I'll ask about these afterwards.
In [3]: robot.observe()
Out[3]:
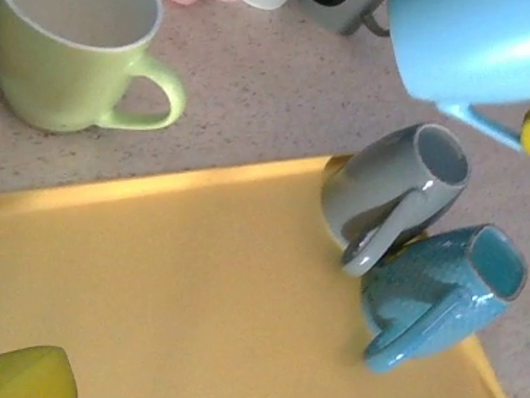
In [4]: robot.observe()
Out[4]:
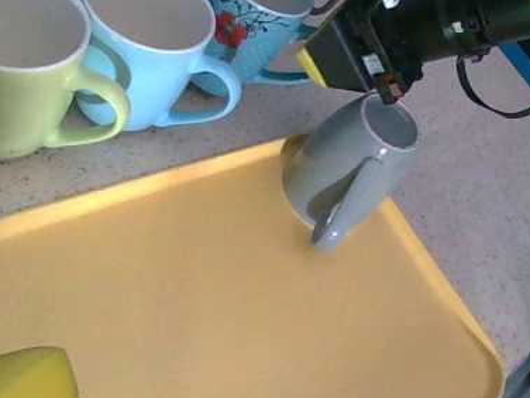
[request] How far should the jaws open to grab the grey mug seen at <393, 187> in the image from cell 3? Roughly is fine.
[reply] 3 inches
